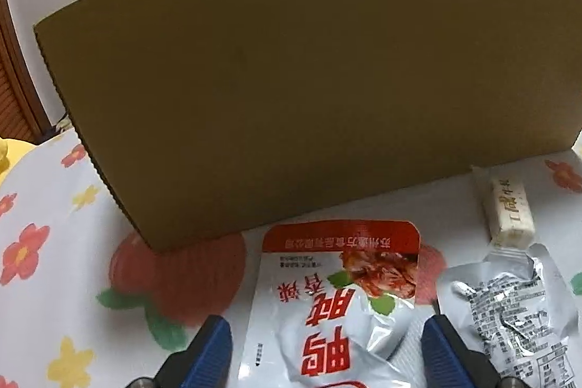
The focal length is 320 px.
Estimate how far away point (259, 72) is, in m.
0.095
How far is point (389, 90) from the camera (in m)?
0.117
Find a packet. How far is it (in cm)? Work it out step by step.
Pixel: (335, 293)
Opposite edges: (246, 336), (408, 325)
Apparent span = sqrt((408 - 246)^2 + (336 - 325)^2) = 162 px
Real span ≈ 5.8 cm
Distance = focal length * real span / apparent span = 320 * 5.8 / 162 = 11.5 cm
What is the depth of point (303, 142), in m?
0.125
